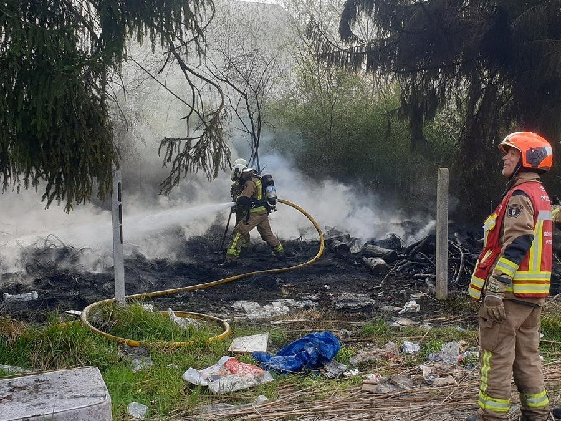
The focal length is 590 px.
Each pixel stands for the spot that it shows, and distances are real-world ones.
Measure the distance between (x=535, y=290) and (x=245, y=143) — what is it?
49.9 feet

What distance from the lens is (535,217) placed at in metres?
3.40

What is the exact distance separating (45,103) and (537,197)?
3588mm

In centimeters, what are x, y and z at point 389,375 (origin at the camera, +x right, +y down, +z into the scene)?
(84, 127, 445)

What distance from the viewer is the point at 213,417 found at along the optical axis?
12.2ft

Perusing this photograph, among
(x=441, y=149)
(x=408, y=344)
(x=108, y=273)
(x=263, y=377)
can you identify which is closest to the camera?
(x=263, y=377)

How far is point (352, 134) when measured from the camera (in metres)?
17.1

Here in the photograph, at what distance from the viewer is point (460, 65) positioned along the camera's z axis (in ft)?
33.9

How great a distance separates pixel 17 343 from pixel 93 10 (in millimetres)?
4263

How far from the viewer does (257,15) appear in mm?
19270

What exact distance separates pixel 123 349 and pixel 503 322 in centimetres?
316

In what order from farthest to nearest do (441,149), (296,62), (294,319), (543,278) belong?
1. (296,62)
2. (441,149)
3. (294,319)
4. (543,278)

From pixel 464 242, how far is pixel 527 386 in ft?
21.2

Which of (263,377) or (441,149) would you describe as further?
(441,149)

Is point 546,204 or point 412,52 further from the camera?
point 412,52

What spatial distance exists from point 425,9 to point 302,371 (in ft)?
23.9

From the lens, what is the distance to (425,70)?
34.5ft

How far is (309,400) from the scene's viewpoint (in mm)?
4007

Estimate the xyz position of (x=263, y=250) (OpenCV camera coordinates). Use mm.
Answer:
(-317, 776, 11416)

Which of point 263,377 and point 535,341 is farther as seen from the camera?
point 263,377

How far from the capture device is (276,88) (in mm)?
18110

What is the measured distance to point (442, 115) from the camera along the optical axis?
598 inches

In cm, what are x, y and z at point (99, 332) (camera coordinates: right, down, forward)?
(-152, 102, 502)
